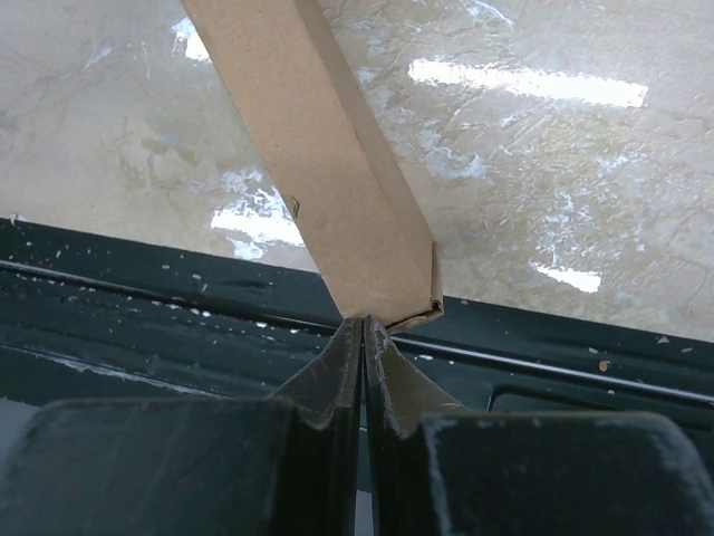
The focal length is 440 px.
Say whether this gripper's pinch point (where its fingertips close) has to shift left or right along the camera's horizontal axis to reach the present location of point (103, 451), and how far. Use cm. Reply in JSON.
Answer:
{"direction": "left", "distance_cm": 1.8}

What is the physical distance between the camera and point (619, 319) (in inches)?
10.29

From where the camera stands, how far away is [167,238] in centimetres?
30.3

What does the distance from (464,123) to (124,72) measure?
0.218m

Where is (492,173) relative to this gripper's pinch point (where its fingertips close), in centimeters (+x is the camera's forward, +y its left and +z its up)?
(10.5, -7.5, 7.7)

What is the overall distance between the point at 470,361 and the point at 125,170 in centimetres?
26.4

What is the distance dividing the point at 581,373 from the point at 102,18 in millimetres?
376

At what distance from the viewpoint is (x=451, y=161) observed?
0.257m

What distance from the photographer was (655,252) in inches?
9.78

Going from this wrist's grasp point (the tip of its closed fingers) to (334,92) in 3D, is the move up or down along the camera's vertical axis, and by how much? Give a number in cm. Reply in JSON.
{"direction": "up", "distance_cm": 7.5}

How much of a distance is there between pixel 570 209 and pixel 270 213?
7.20 inches

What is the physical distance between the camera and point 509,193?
0.837 feet

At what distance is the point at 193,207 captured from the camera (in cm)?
29.4

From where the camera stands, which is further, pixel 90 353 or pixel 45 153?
pixel 90 353

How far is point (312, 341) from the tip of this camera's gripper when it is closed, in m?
0.155

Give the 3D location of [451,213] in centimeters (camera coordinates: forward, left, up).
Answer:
(26.4, -5.1, 3.7)

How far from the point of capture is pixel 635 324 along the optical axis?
0.260 metres

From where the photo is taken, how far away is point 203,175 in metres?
0.287

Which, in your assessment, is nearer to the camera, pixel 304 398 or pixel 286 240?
pixel 304 398

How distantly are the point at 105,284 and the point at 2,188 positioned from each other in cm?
10.2

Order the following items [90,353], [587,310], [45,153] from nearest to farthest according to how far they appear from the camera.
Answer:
[587,310], [45,153], [90,353]

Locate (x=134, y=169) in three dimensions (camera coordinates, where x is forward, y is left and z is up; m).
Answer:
(0.295, 0.157, 0.071)

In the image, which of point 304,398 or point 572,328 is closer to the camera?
point 304,398

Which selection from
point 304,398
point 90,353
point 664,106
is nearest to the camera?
point 304,398

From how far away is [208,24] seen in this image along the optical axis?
0.132 m

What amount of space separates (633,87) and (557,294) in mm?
119

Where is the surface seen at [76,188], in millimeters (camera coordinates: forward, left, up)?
(306, 204, 61)
